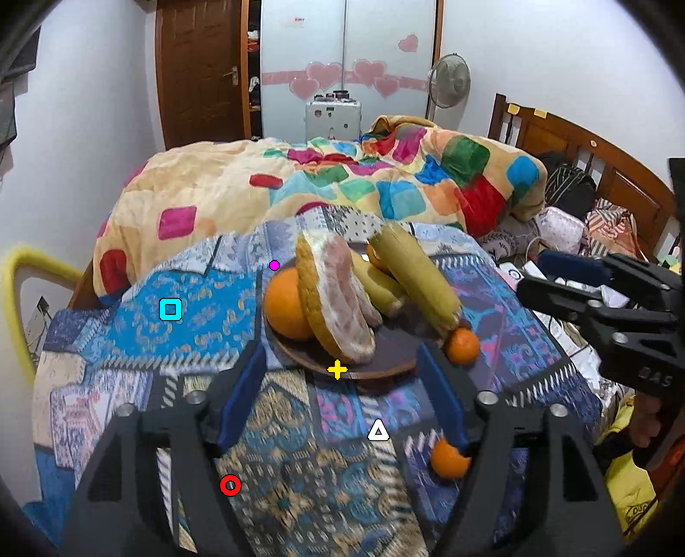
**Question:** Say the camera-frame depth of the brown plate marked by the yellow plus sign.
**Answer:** 20.5 cm

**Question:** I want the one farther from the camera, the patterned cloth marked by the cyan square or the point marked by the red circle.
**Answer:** The patterned cloth marked by the cyan square

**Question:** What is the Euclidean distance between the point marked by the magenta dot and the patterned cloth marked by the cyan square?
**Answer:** 21.2 cm

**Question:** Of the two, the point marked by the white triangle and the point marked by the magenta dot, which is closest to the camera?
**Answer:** The point marked by the white triangle

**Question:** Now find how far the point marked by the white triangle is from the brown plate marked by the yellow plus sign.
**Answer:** 6.0 cm

